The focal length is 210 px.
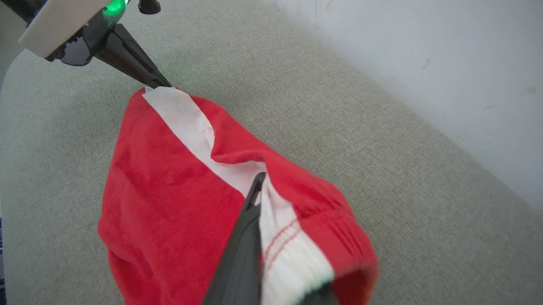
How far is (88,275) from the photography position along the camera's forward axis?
0.548 ft

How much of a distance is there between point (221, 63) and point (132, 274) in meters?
0.259

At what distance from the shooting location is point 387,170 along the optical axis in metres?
0.216

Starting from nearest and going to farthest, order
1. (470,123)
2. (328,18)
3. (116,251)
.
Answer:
1. (116,251)
2. (470,123)
3. (328,18)

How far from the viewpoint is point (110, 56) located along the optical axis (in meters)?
0.204

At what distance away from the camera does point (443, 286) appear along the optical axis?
6.32 inches

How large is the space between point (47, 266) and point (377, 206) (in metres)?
0.304

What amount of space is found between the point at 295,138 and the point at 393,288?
0.156 metres

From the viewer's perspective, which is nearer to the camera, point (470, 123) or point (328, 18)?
point (470, 123)

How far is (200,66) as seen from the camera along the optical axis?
287mm

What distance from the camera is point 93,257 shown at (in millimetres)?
173

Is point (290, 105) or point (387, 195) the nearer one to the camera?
point (387, 195)

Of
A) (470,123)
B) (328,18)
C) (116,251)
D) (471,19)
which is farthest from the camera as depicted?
(328,18)

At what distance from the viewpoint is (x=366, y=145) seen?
9.09 inches

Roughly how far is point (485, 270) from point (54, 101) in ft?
1.677

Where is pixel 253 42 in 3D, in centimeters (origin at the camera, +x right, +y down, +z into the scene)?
(-2.6, -17.1, 32.8)

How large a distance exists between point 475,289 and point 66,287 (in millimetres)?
339

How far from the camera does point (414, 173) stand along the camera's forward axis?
21.6cm

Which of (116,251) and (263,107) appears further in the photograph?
(263,107)

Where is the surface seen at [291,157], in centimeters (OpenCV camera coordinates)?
(2.2, 0.7, 21.5)

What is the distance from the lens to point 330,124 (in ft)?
0.800

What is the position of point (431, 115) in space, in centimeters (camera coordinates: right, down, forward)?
(27.3, -6.1, 34.6)

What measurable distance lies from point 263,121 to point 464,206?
22.3cm
